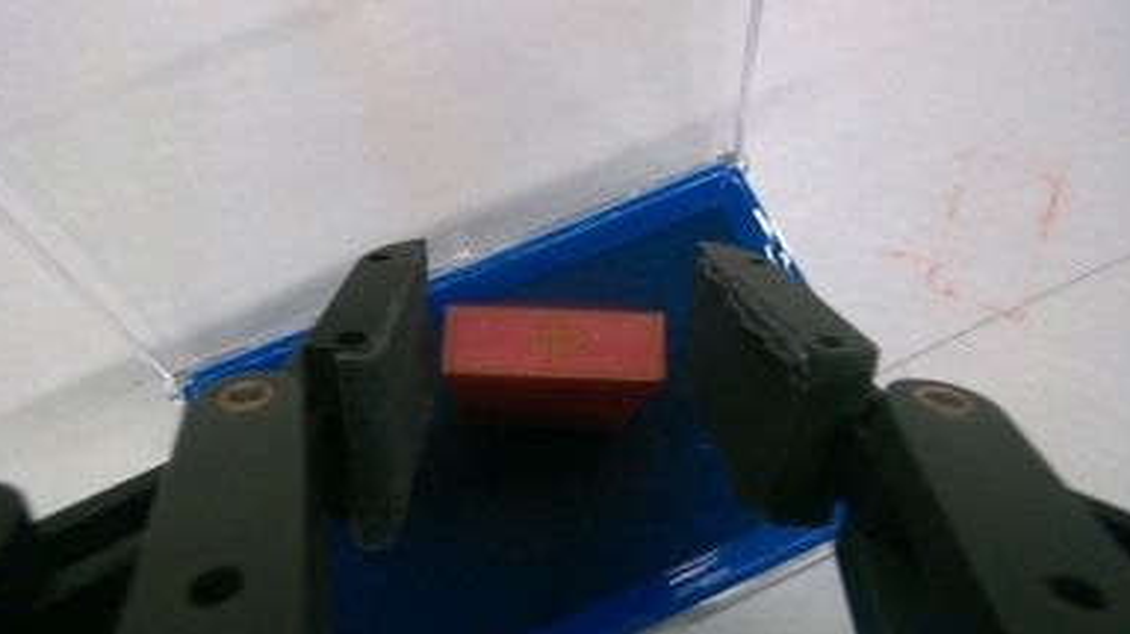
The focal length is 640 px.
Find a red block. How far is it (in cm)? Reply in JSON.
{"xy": [544, 367], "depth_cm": 10.2}
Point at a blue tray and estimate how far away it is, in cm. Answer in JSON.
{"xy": [579, 532], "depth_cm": 12.7}
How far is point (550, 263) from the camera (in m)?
0.143
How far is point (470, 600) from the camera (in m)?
0.123
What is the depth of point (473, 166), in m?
0.167
